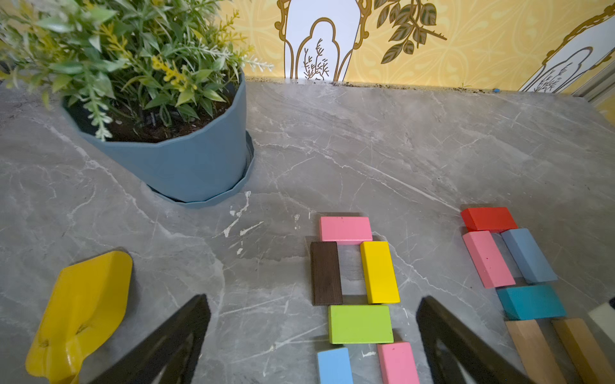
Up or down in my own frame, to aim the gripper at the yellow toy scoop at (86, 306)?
Down

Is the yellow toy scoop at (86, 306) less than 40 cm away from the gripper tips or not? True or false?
True

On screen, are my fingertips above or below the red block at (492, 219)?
Below

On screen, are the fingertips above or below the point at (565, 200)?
Below

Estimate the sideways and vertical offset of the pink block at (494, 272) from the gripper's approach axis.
Right: 21.7 cm, down: 11.1 cm

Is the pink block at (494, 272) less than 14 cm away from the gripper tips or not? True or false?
False

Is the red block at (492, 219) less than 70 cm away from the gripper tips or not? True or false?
True

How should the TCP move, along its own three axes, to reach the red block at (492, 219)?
Right: 24.2 cm, down: 7.8 cm, forward: 17.2 cm

